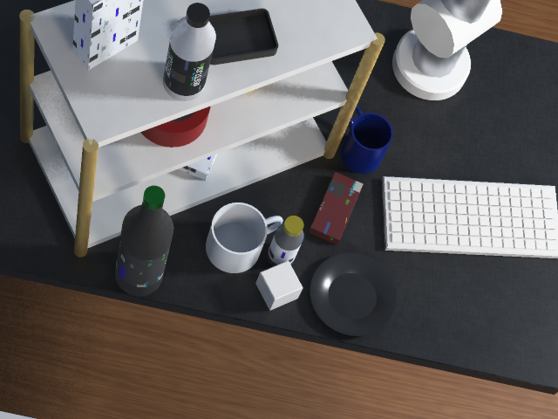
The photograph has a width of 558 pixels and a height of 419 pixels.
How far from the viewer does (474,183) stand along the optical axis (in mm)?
2442

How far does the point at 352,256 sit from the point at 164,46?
52.2cm

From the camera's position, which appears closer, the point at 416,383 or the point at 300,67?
the point at 300,67

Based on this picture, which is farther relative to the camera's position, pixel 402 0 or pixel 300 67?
pixel 402 0

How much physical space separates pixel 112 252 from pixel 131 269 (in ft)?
0.408

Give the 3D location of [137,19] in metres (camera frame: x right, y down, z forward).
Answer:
(-0.194, -0.259, 1.974)

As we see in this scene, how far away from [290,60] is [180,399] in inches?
50.38

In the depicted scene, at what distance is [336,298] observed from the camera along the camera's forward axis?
7.635 ft

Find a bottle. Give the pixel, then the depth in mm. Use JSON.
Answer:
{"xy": [286, 241], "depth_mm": 2247}

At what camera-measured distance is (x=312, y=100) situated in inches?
88.46

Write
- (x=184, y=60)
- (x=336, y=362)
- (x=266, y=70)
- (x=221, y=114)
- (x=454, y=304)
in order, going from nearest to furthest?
(x=184, y=60), (x=266, y=70), (x=221, y=114), (x=454, y=304), (x=336, y=362)

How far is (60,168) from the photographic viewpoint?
2329 mm

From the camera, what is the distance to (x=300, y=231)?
87.64 inches

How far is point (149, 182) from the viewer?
2.344 m

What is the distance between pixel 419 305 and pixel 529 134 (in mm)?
389

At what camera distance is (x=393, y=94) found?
2505 millimetres

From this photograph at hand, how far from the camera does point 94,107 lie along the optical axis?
1.979m

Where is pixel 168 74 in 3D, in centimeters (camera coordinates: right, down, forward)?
(-15.0, -18.3, 196.6)

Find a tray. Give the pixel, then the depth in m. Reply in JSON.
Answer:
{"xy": [242, 36], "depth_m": 2.060}
